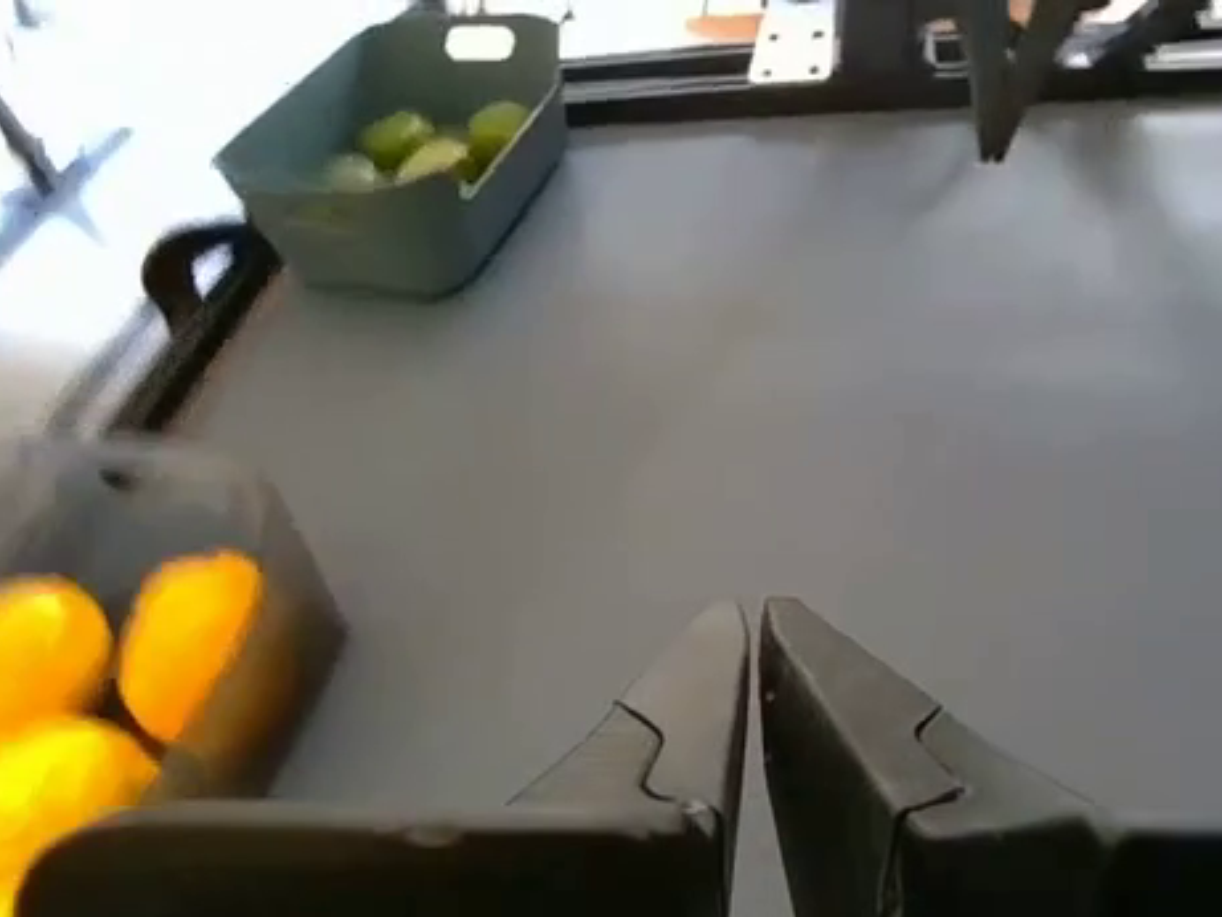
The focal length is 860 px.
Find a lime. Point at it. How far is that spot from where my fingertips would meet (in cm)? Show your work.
Where the fingertips would meet: pixel (758, 637), depth ≈ 11.0 cm
Lime: pixel (401, 131), depth ≈ 52.7 cm
Ahead = object depth − fingertip depth = 52.7 − 11.0 = 41.7 cm
Right of the fingertips ≈ -18.1 cm
Down from the fingertips ≈ -23.9 cm
Straight-line distance = √(ahead² + right² + down²) = √(41.7² + (-18.1)² + (-23.9)²) = 51.4 cm
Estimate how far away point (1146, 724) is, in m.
0.275
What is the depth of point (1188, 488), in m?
0.331
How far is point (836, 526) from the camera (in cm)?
34.2
